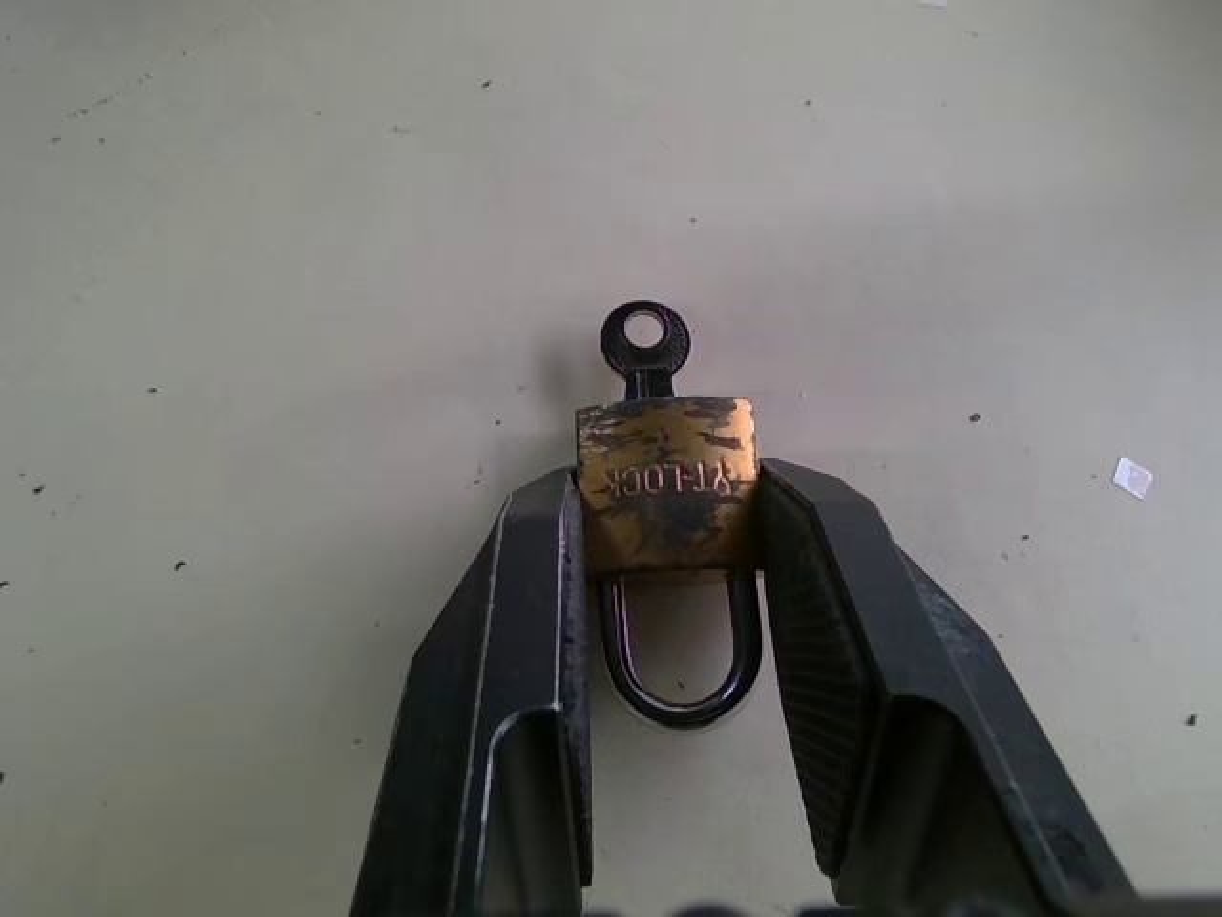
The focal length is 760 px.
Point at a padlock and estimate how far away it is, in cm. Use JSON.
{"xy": [669, 467], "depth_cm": 9.5}
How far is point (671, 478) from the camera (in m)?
0.094
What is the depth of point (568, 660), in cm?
6.5
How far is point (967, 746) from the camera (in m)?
0.058
